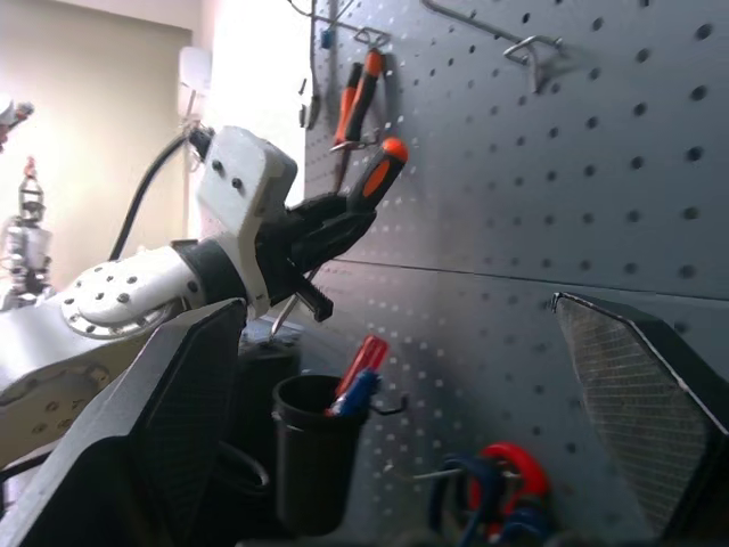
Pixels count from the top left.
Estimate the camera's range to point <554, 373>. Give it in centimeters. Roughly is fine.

25 cm

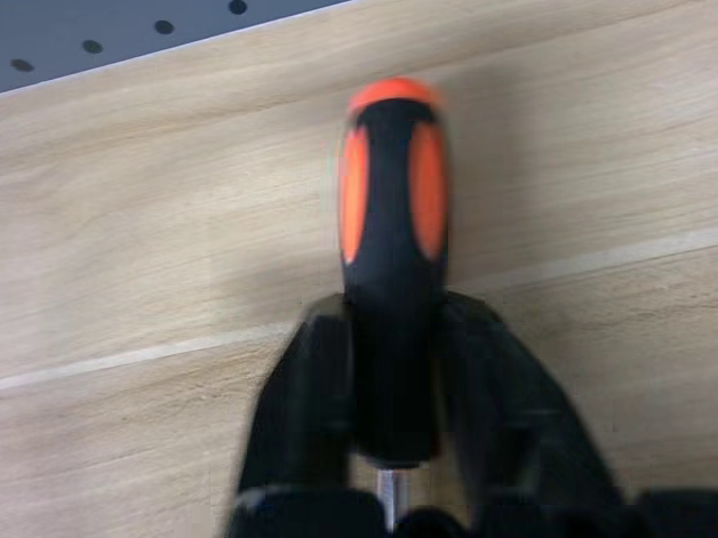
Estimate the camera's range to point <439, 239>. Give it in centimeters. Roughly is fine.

10 cm

